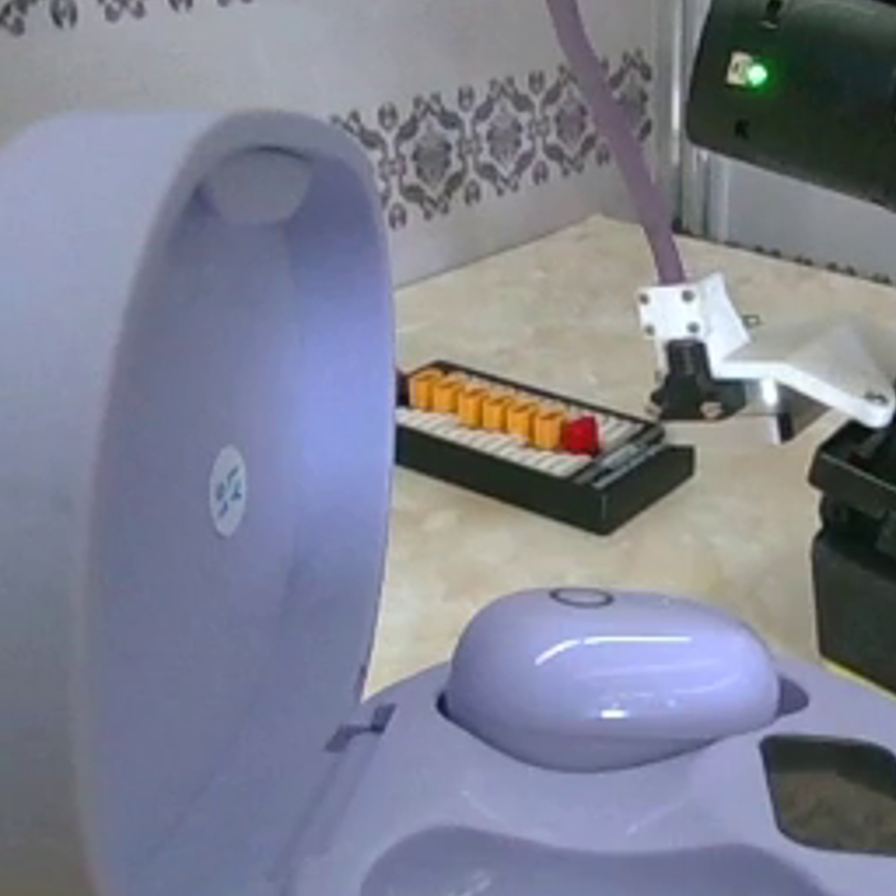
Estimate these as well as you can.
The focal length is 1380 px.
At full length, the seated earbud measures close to 2.0 cm.
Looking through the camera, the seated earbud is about 8.1 cm away.
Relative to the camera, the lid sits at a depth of 7.9 cm.
